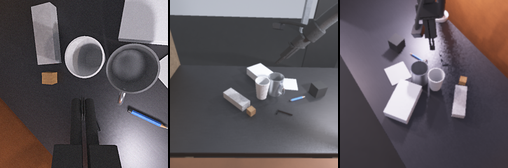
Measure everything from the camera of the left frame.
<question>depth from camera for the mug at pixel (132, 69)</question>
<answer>32.0 cm</answer>
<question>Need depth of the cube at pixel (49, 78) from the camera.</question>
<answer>35.3 cm</answer>
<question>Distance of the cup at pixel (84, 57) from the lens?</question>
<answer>33.6 cm</answer>
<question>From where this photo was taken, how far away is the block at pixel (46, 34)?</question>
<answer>33.0 cm</answer>
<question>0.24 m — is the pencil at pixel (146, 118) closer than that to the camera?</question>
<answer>no</answer>
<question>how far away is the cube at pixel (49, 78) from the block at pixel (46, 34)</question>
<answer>11.1 cm</answer>
